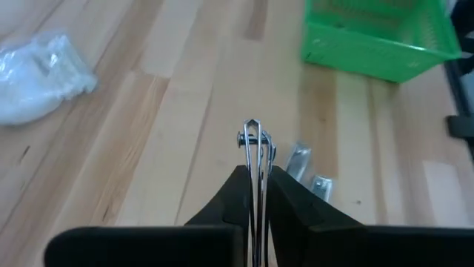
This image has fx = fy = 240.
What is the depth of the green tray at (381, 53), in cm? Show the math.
Real span: about 14.7 cm
Edge pixels: (303, 41), (457, 41)
Span in the image = 457 - 303 = 154 px
Depth = focal length * real span / span in the image = 240 * 14.7 / 154 = 22.9 cm
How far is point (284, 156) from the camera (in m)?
0.22
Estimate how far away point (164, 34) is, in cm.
27.8
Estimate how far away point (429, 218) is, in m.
0.21
